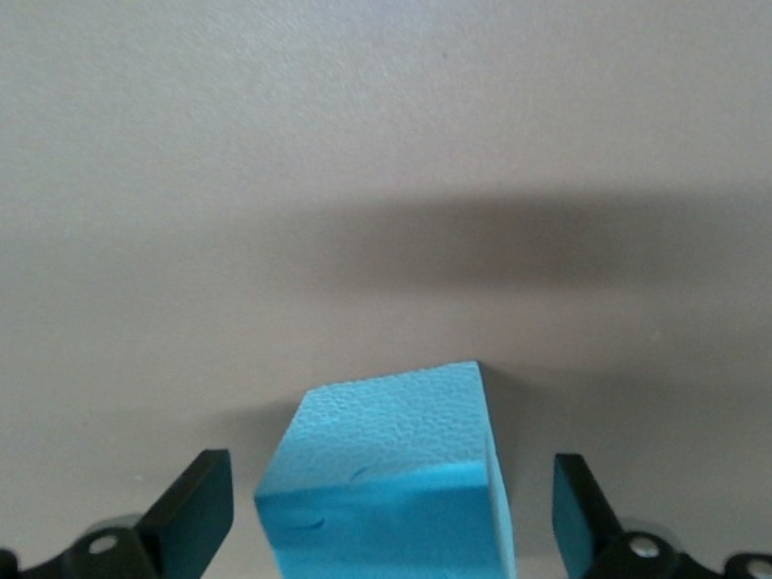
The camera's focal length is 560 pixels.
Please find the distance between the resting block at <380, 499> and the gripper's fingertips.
25mm
